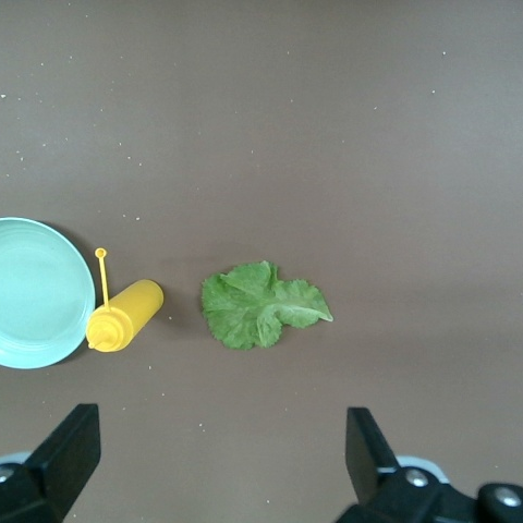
Operator: If the camera had to face away from the yellow squeeze bottle @ (114, 324), which way would it rotate, left or right?
Robot: right
Operator: To centre the yellow squeeze bottle @ (114, 324) in the photo, should the camera be panned left or right?
Robot: left
